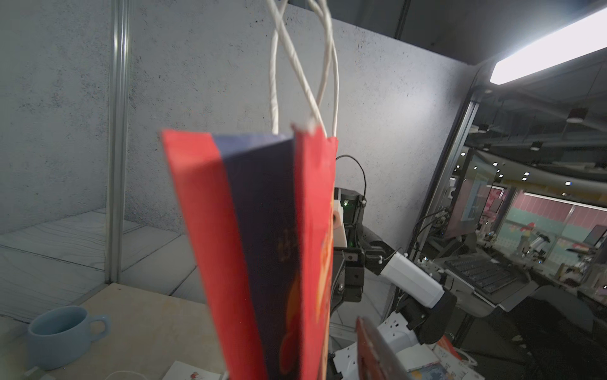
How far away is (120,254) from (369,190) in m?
0.845

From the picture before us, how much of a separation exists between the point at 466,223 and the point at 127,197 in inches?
42.91

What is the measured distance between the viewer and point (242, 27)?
0.594 metres

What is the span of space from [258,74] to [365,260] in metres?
0.566

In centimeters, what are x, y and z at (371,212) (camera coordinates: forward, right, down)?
(71.8, 20.6, 3.6)

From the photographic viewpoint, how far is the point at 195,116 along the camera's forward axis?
0.650m

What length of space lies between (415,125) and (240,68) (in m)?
0.546

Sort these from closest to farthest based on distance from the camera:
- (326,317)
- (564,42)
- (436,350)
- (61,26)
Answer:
(326,317) → (564,42) → (61,26) → (436,350)

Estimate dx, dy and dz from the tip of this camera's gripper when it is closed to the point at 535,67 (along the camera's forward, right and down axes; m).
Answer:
(0.337, 0.455, -0.308)

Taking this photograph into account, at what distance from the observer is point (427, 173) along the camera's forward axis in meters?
0.685

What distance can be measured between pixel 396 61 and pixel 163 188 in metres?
0.812

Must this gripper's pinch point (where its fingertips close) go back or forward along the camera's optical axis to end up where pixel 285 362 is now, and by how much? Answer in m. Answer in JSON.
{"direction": "back", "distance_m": 0.032}

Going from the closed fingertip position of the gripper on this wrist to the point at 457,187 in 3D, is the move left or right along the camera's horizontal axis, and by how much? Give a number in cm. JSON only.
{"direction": "right", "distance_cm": 36.8}

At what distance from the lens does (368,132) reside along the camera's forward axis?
0.656 m

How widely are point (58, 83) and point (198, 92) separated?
0.945 ft

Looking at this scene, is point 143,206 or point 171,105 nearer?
point 171,105

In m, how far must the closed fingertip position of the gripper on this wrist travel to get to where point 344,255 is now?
0.203

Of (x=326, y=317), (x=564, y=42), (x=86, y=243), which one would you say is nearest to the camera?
(x=326, y=317)

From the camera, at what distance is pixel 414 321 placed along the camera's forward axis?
461mm

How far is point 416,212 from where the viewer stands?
2.354 feet

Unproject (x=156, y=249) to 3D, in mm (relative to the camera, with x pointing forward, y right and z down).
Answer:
(730, -533, 152)

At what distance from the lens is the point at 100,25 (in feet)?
1.781

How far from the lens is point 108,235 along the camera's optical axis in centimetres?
67.0

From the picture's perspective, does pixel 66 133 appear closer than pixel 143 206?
Yes

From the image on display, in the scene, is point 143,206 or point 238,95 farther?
point 143,206

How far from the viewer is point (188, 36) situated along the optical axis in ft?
1.967

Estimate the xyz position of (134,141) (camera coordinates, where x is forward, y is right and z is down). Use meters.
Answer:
(0.666, -0.556, -0.177)
